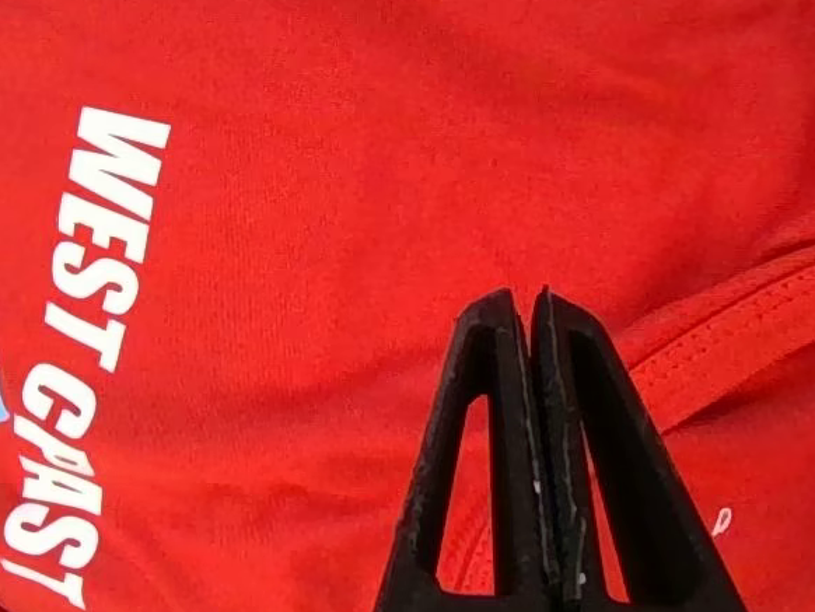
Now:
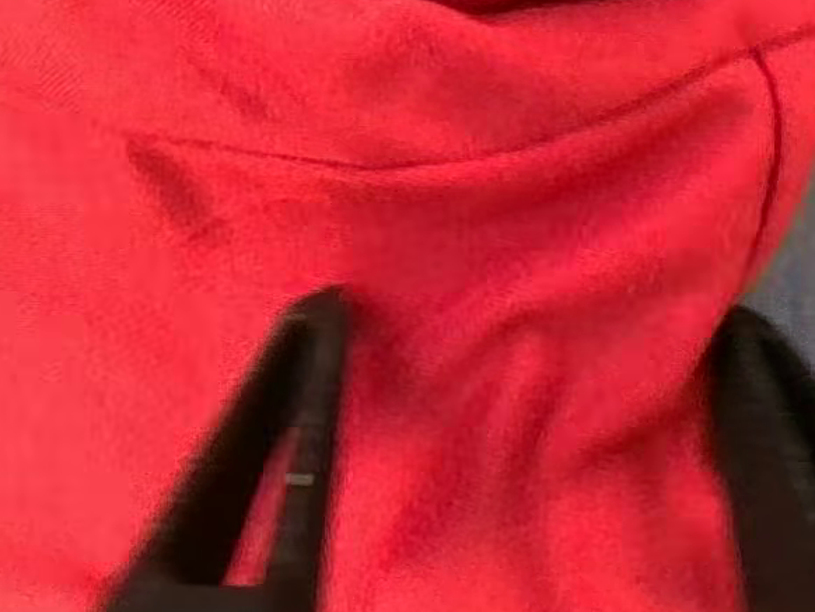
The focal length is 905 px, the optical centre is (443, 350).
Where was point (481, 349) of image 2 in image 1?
out of view
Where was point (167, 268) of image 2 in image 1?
out of view
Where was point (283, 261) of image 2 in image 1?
out of view
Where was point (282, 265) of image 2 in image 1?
out of view
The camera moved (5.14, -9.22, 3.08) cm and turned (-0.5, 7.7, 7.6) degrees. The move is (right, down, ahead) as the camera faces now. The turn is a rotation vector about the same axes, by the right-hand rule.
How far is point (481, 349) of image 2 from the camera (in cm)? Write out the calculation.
Match in image 1: out of view, so can't triangulate
Depth by eye ~ 10.7 cm
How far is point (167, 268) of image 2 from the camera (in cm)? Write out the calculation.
Match in image 1: out of view, so can't triangulate
Depth by eye ~ 11.7 cm
